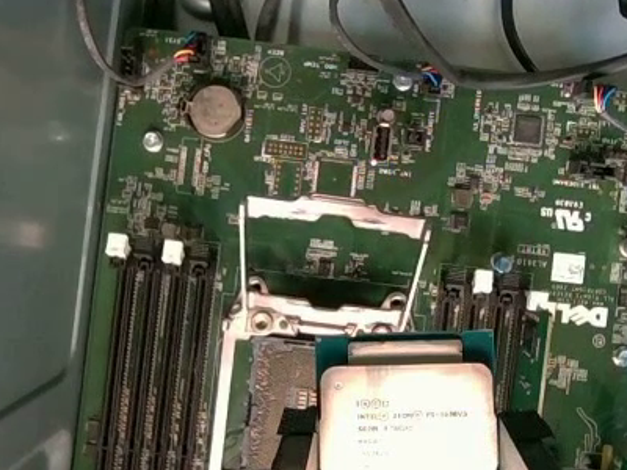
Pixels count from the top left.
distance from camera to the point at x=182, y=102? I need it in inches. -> 9.4
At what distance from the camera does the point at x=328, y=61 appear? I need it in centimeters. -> 24.1
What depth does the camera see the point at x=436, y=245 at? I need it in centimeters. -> 24.3
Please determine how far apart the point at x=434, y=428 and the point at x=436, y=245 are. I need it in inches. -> 4.2
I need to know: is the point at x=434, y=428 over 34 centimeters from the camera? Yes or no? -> no
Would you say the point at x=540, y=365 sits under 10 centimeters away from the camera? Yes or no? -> no
